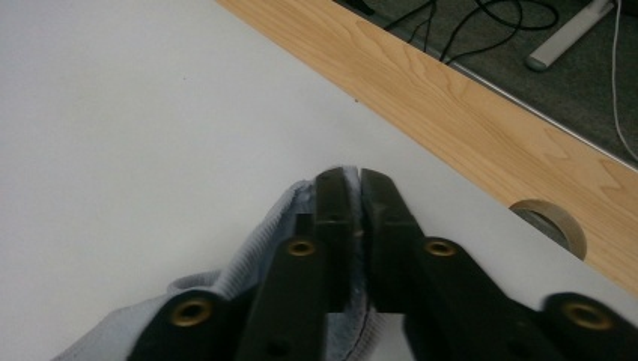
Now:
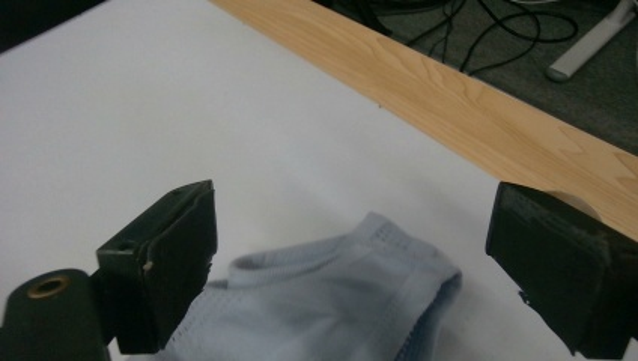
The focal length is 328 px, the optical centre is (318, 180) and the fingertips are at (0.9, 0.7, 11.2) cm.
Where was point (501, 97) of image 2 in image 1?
[486, 92]
